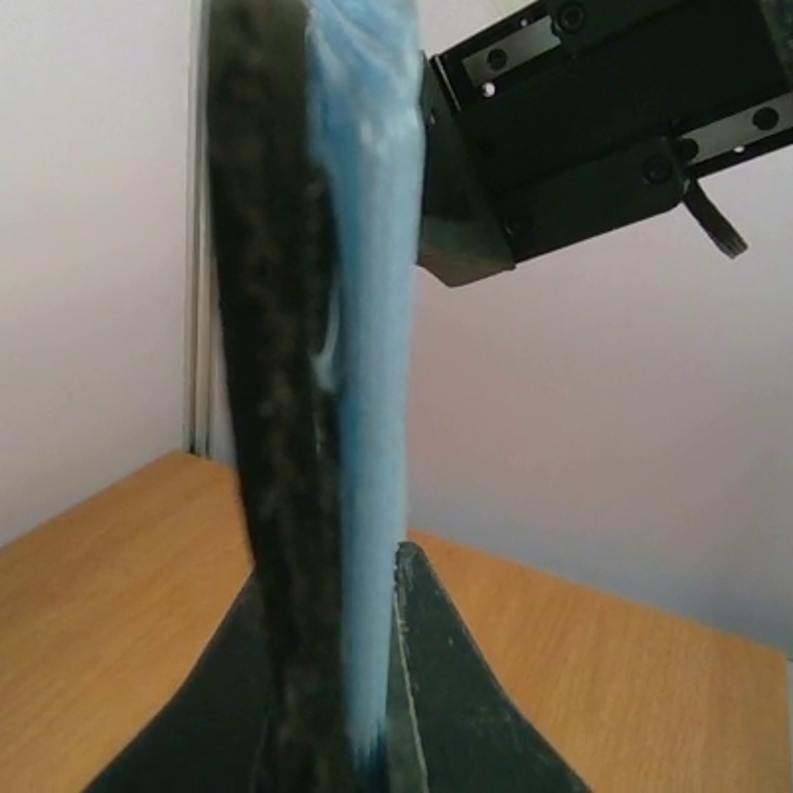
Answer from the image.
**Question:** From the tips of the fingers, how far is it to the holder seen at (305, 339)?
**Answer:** 0.05 m

